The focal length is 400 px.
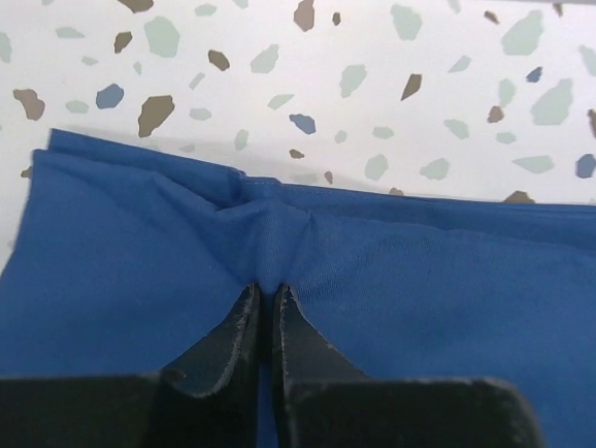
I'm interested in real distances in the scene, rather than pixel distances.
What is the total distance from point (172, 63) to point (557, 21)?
225 millimetres

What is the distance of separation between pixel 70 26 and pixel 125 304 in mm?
152

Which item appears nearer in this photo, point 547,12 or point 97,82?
point 97,82

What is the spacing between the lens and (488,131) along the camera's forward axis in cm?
22.8

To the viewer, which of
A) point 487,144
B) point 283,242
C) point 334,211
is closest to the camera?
point 283,242

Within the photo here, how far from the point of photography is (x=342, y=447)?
0.030 metres

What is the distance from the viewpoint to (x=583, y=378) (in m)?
0.197

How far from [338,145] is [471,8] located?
11.5 cm

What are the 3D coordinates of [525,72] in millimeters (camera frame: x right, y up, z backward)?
(133, 88, -233)

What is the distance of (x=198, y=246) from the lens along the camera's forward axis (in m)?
0.189

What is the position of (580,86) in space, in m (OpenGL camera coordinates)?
(0.166, 0.081, -0.235)

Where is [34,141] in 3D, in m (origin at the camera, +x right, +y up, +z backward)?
(-0.138, 0.043, -0.207)

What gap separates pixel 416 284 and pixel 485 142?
0.095 m

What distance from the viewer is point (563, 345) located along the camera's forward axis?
7.83 inches

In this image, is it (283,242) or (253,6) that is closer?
(283,242)

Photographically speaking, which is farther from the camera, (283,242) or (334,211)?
(334,211)

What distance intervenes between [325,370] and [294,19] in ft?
0.675

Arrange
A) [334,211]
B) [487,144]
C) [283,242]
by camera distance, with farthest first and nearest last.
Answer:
[487,144], [334,211], [283,242]

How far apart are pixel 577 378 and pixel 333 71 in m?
0.201

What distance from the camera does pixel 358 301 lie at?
0.624 feet

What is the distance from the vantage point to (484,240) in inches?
8.15

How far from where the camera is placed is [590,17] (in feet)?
0.784

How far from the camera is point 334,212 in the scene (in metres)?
0.205
